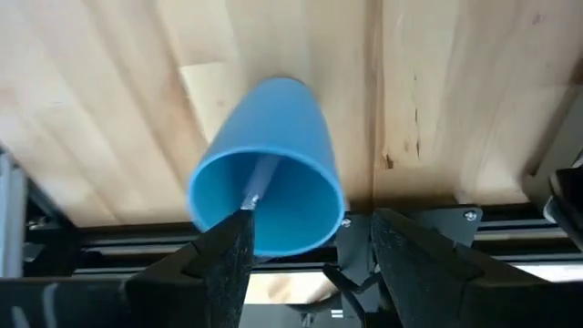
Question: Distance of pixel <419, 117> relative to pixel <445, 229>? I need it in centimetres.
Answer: Around 11.3 centimetres.

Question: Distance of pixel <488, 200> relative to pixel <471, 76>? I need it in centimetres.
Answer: Around 13.5 centimetres.

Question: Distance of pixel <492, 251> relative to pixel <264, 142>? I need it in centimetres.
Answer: Around 29.3 centimetres.

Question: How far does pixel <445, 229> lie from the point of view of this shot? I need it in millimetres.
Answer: The depth is 266 millimetres.

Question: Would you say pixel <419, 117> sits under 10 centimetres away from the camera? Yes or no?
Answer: no

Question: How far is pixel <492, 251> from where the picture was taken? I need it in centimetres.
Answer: Looks like 29.3 centimetres.

